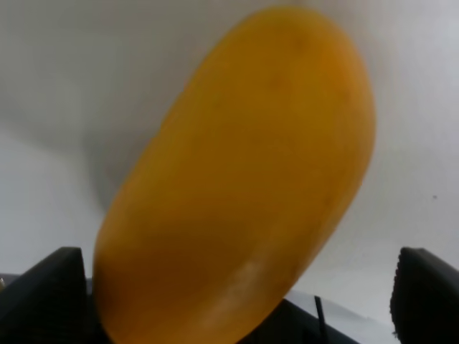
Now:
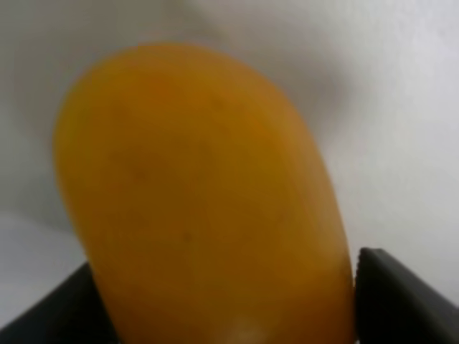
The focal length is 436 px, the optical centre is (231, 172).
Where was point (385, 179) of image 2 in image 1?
out of view
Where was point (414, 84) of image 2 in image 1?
out of view
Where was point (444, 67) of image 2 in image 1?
out of view
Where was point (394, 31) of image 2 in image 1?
out of view
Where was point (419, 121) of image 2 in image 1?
out of view
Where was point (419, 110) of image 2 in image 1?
out of view
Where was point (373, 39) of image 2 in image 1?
out of view
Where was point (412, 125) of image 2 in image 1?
out of view
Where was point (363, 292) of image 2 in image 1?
on the gripper
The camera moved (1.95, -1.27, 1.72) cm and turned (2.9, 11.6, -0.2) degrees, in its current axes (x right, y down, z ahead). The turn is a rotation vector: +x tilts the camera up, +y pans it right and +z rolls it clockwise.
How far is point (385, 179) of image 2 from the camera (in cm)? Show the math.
In image 1: out of view, so can't triangulate
Depth by eye ≈ 13.9 cm
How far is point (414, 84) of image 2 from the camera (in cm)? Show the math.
In image 1: out of view, so can't triangulate
Depth by eye ≈ 12.3 cm
